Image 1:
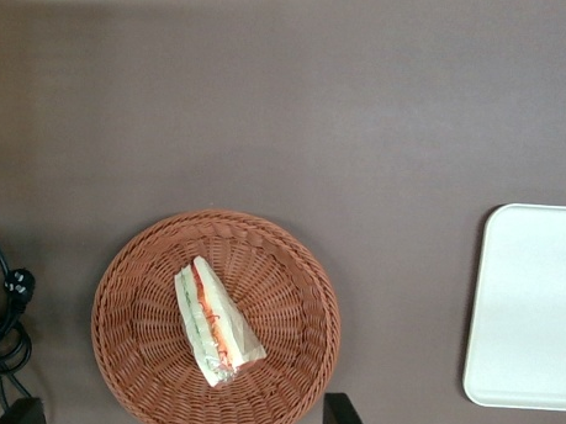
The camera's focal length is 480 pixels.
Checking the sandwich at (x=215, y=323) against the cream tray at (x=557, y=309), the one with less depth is the sandwich.
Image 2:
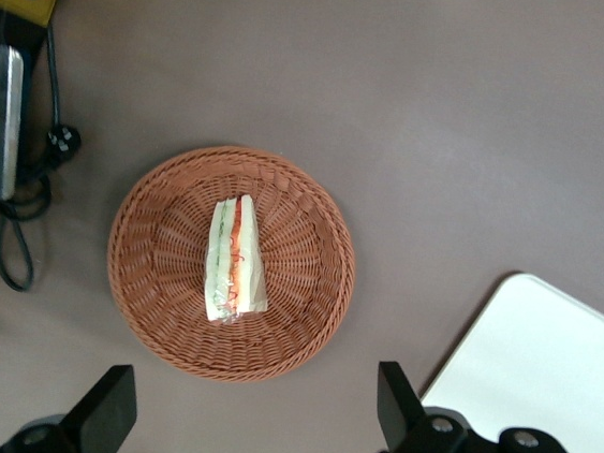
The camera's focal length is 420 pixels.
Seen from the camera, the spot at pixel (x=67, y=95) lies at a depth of 51 cm.
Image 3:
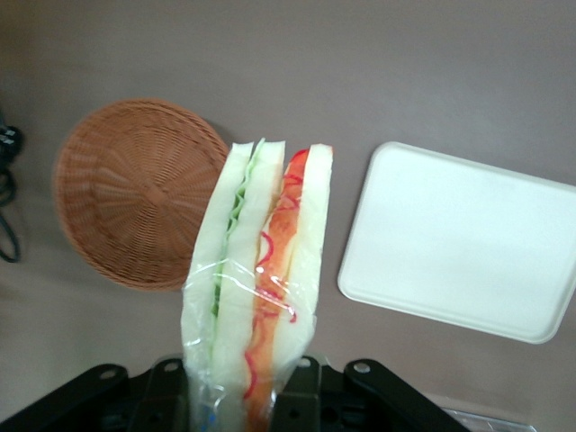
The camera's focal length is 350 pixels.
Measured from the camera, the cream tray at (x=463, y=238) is 57 cm away.
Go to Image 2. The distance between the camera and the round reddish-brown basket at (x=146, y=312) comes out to 53 cm.
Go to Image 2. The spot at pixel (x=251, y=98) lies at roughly 51 cm from the camera.
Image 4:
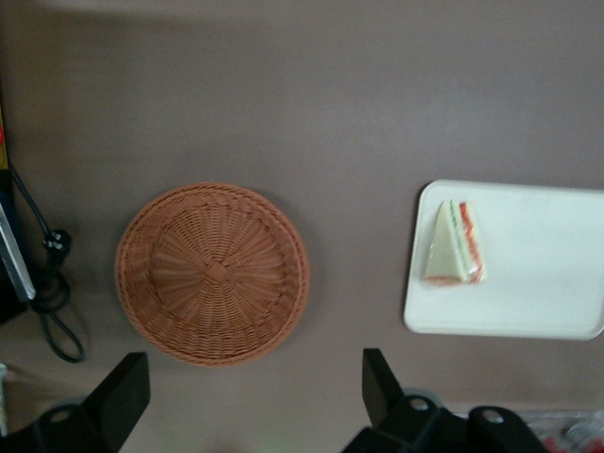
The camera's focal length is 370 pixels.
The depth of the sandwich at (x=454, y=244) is 60 cm.
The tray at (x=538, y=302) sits 65 cm from the camera.
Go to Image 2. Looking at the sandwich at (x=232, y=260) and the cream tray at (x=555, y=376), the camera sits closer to the sandwich.
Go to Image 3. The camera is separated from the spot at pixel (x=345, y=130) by 55 cm.
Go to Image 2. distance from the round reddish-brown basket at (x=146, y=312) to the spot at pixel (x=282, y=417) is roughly 25 cm
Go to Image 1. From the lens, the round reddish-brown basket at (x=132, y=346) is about 58 cm away.
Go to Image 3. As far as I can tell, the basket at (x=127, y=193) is 57 cm from the camera.
